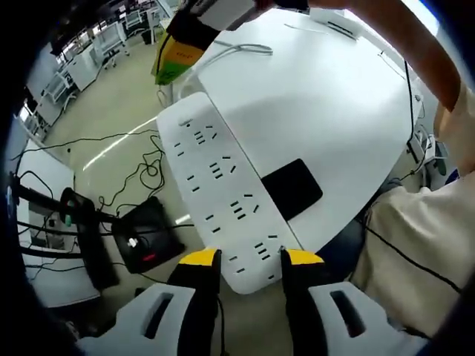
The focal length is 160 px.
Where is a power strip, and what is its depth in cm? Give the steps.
Position in the image: (222, 199)
Endpoints: (189, 213), (256, 174)
Size in the image = √((256 − 189)² + (213 − 174)²) = 78 px
Physical size ≈ 7.1 cm
Distance from the camera = focal length × physical size ÷ size in the image = 160 × 7.1 ÷ 78 = 14.6 cm
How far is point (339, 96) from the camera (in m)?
0.222
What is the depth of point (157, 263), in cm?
71.7
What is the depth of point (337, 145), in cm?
18.1
